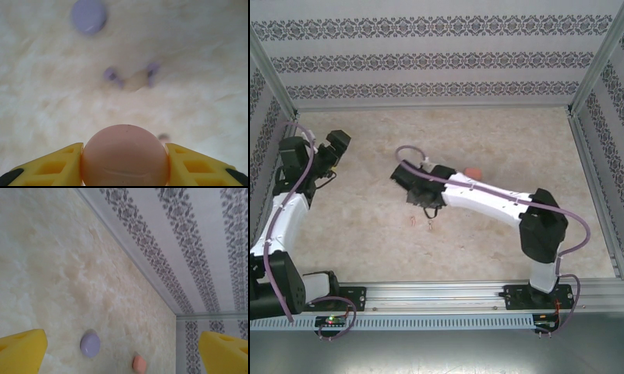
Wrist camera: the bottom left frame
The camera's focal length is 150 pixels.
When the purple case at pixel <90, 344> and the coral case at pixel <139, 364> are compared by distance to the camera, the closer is the purple case.
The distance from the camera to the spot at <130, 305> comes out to twenty inches.
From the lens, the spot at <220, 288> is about twenty-seven inches away.
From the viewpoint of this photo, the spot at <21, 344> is three inches away.
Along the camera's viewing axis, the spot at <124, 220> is nineteen inches out.
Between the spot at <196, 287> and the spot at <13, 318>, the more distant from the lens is the spot at <196, 287>.
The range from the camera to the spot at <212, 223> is seventeen inches.
